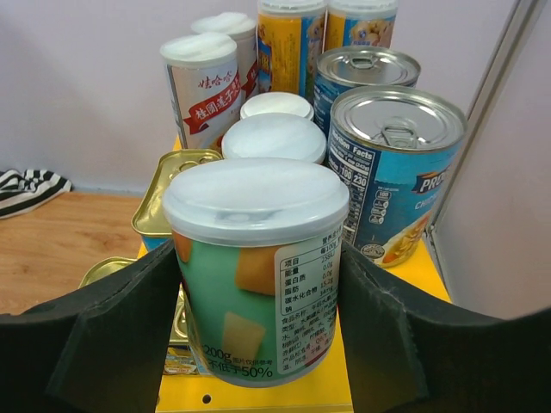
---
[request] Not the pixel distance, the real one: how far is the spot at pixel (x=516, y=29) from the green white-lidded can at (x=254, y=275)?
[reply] Around 0.636 m.
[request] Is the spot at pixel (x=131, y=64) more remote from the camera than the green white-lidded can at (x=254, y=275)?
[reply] Yep.
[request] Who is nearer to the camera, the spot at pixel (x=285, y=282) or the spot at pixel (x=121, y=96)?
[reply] The spot at pixel (x=285, y=282) is nearer.
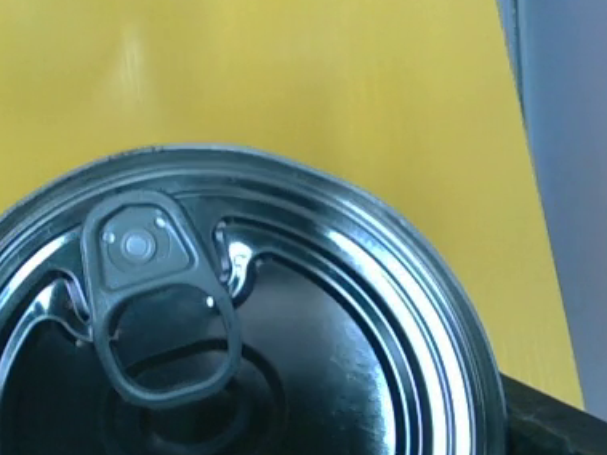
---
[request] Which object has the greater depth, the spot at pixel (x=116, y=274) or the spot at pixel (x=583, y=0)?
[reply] The spot at pixel (x=583, y=0) is further away.
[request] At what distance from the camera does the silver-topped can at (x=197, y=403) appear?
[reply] 0.084 m, roughly.
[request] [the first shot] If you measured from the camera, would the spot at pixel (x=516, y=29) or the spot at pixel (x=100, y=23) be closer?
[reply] That's the spot at pixel (x=516, y=29).
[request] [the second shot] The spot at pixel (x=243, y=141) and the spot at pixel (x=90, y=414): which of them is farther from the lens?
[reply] Farther: the spot at pixel (x=243, y=141)
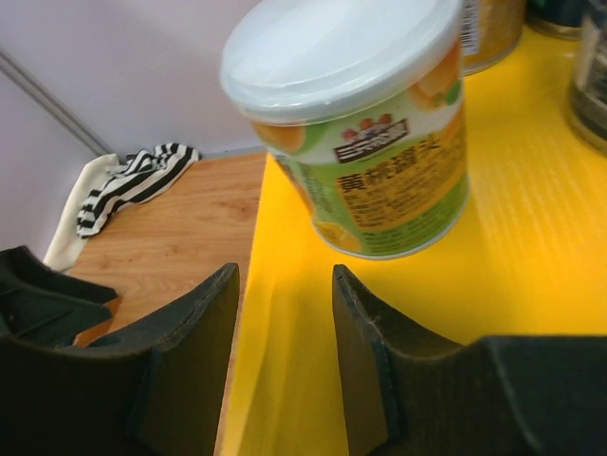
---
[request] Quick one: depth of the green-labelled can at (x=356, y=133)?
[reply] 0.101 m.
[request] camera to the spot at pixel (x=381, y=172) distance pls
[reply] 0.114 m, roughly.
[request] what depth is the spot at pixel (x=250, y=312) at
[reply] Close to 0.164 m.
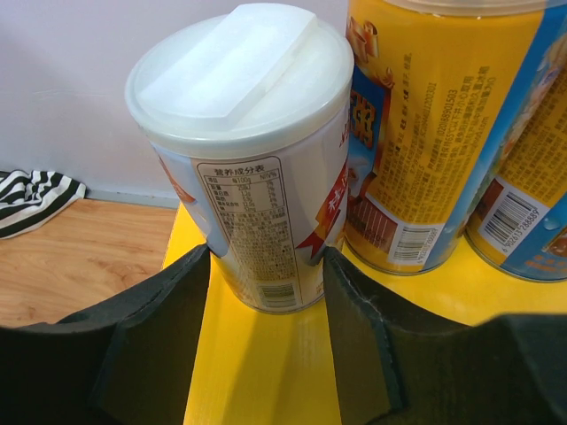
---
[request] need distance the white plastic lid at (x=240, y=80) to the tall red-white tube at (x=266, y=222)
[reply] It's about 0.042 m.
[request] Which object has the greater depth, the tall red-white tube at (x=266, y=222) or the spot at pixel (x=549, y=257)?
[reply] I'd go with the spot at pixel (x=549, y=257).
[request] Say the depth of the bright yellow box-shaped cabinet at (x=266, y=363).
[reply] That's 0.163 m.
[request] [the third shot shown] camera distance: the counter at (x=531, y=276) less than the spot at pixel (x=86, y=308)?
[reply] Yep.
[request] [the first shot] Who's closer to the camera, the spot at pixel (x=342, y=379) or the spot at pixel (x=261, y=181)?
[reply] Pretty sure it's the spot at pixel (x=261, y=181).
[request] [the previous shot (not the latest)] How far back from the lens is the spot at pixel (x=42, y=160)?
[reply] Roughly 0.839 m.
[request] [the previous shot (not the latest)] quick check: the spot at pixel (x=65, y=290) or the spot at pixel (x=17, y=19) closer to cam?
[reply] The spot at pixel (x=65, y=290).
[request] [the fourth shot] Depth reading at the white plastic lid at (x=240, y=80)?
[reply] I'd say 0.090 m.
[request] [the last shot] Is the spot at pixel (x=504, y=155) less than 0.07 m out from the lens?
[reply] Nope.
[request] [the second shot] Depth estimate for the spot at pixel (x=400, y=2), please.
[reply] It's roughly 0.232 m from the lens.
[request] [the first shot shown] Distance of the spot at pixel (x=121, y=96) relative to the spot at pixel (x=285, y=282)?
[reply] They're about 0.727 m apart.
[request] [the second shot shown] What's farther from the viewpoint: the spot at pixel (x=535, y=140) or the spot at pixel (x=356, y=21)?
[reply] That would be the spot at pixel (x=535, y=140).
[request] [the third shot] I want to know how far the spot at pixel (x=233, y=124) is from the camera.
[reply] It's 0.800 m away.
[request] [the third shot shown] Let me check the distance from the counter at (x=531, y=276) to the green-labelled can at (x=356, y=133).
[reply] Best guess: 0.084 m.
